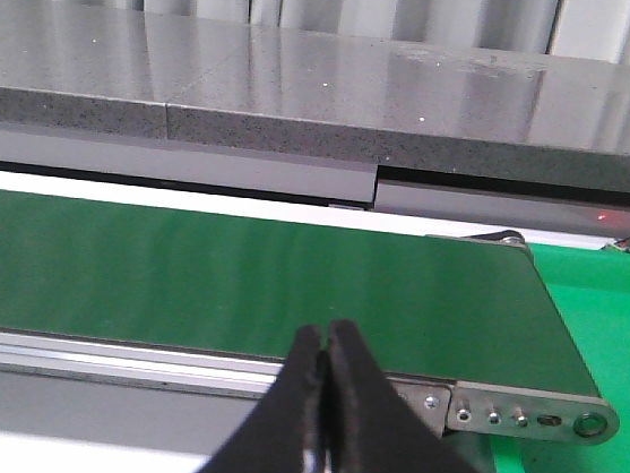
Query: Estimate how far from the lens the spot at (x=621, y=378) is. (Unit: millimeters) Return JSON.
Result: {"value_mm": 400}
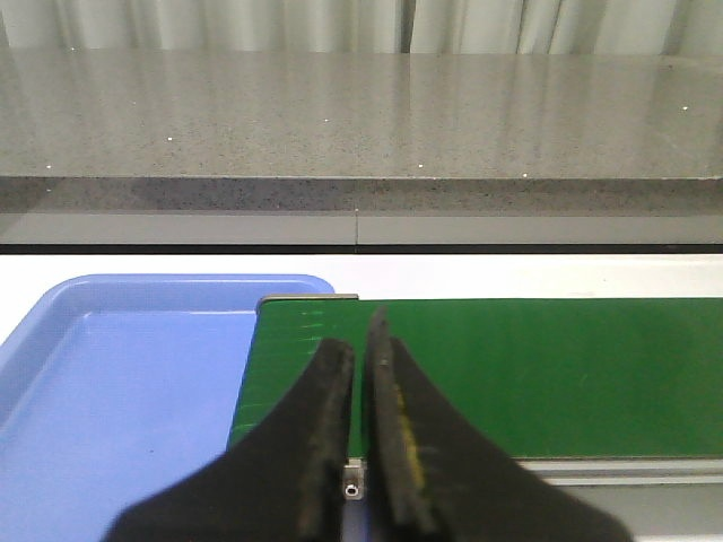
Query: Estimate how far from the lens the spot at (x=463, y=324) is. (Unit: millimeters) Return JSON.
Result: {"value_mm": 408}
